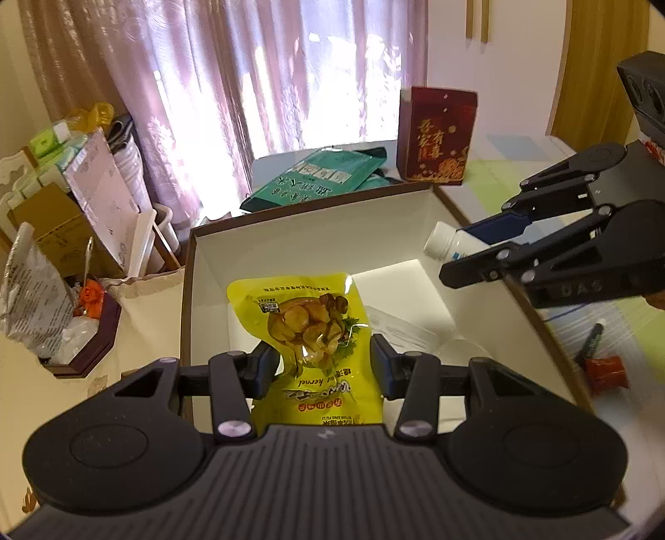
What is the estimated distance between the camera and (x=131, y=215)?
3.325 feet

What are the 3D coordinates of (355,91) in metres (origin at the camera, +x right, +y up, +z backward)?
(0.153, 0.816, -1.310)

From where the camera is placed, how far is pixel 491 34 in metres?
0.679

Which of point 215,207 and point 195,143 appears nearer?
point 195,143

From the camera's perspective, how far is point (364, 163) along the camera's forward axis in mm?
474

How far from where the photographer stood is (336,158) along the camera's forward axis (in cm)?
48.9

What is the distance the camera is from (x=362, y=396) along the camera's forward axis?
13.2 centimetres

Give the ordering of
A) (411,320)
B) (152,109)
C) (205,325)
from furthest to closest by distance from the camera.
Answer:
1. (152,109)
2. (411,320)
3. (205,325)

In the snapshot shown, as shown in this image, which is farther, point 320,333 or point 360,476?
point 320,333

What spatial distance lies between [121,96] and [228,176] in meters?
0.696

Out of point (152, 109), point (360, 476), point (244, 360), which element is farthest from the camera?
point (152, 109)

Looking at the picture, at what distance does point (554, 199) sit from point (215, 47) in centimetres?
131.5

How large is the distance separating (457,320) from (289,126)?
1.299m

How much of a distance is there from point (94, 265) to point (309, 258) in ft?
2.633

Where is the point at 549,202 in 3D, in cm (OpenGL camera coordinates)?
(14.6, 3.9, -15.7)

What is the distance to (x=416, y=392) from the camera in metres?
0.074

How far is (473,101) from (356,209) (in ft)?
0.879

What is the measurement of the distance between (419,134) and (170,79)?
3.868 feet

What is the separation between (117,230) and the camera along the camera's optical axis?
0.861 meters

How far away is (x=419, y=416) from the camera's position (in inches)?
2.47

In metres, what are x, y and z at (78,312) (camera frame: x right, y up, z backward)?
(-0.663, -0.136, -0.637)

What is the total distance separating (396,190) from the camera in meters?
0.292

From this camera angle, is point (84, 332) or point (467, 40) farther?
point (467, 40)
